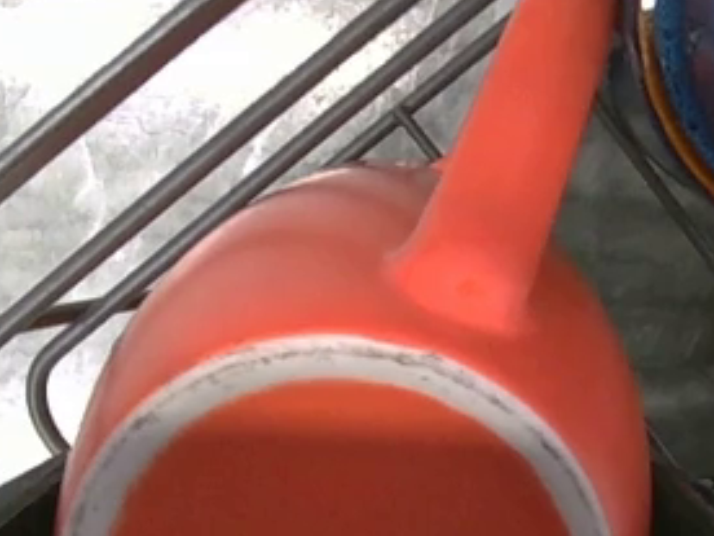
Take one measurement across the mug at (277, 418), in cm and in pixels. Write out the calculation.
True span ≈ 6.3 cm
Edges: (81, 433), (638, 393)
Span in pixels = √((638 - 81)² + (433 - 393)²) = 558 px
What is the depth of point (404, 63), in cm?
20.4
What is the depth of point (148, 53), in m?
0.10
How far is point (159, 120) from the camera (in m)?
0.22
